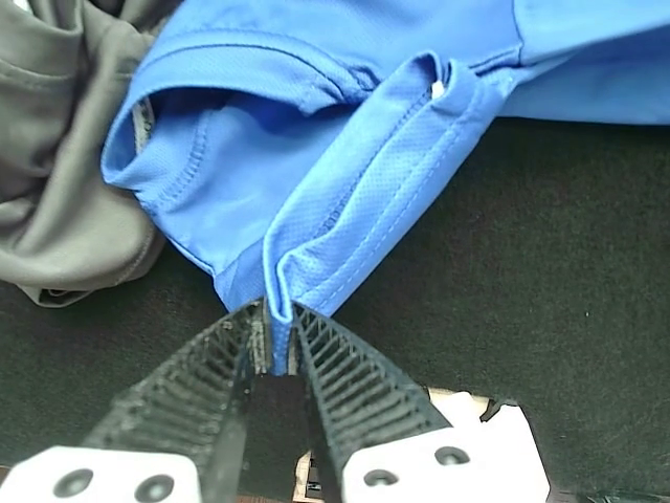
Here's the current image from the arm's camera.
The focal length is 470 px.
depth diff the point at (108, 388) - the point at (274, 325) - 7.0 inches.
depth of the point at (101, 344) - 11.7 inches.
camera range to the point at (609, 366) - 10.8 inches.
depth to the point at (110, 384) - 12.0 inches.
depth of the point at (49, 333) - 11.8 inches.
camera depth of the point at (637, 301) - 10.4 inches.
